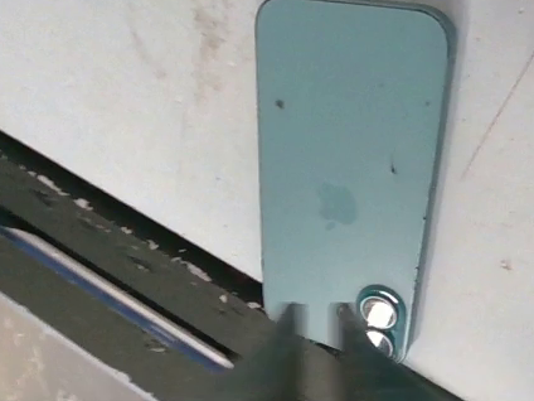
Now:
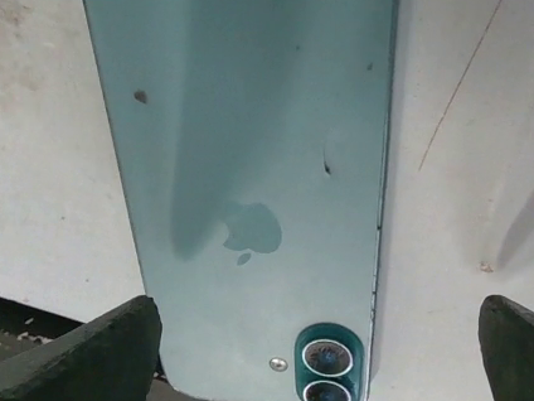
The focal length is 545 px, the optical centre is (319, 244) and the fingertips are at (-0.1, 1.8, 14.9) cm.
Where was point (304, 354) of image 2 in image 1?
[361, 306]
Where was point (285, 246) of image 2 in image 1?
[358, 221]
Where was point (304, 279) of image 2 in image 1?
[368, 248]
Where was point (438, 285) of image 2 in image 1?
[469, 273]
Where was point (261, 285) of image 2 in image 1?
[339, 247]
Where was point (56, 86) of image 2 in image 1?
[230, 90]
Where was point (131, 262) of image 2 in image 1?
[255, 217]
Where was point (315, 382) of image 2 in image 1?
[368, 330]
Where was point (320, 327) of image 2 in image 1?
[376, 287]
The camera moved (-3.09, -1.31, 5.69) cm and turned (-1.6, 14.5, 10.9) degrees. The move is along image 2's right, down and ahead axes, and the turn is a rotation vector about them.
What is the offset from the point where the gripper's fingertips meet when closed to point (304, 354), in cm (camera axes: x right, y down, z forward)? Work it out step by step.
Match in image 1: (361, 306)
Lens distortion: small
With the camera's turn undone = (361, 306) rotated by (1.6, -14.5, -10.9) degrees = (233, 295)
Shift in x = 233 - 304 = -71 px
Pixels from centre = 233 - 319 = -86 px
Depth = (focal length × move right - pixels from centre × move ahead) / shift = (545 × (-3.09) - (-86) × 5.69) / (-71) = (-1684.05 - (-489.34)) / (-71) = -1194.71 / (-71) = 16.8 cm
Right of the camera = (x - centre x) × depth / focal length = (304 - 319) × 16.8 / 545 = -0.5 cm
Down from the camera = (y - centre y) × depth / focal length = (354 - 244) × 16.8 / 545 = 3.4 cm
From the fingertips = (right, down, depth) - fingertips = (-0.5, 3.4, 16.8) - (-0.1, 1.8, 14.9) = (-0.4, 1.6, 1.9) cm
Between the fingers? no
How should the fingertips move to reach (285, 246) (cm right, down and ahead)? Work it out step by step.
Match in image 1: (358, 221)
Lens distortion: small
With the camera's turn undone = (358, 221) rotated by (1.6, -14.5, -10.9) degrees = (213, 211)
Shift in x = 213 - 285 = -72 px
Pixels from centre = 213 - 319 = -106 px
Depth = (focal length × move right - pixels from centre × move ahead) / shift = (545 × (-3.09) - (-106) × 5.69) / (-72) = (-1684.05 - (-603.14)) / (-72) = -1080.91 / (-72) = 15.0 cm
Right of the camera = (x - centre x) × depth / focal length = (285 - 319) × 15.0 / 545 = -0.9 cm
Down from the camera = (y - centre y) × depth / focal length = (246 - 244) × 15.0 / 545 = 0.1 cm
From the fingertips = (right, down, depth) - fingertips = (-0.9, 0.1, 15.0) - (-0.1, 1.8, 14.9) = (-0.8, -1.7, 0.1) cm
Between the fingers? maybe
